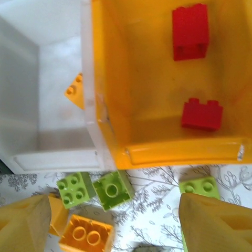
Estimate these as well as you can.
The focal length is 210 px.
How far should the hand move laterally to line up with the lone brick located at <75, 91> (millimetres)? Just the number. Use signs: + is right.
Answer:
-40
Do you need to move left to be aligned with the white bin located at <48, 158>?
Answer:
Yes
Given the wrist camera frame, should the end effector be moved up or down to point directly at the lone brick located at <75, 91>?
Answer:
up
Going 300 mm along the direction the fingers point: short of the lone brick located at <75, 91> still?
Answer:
No
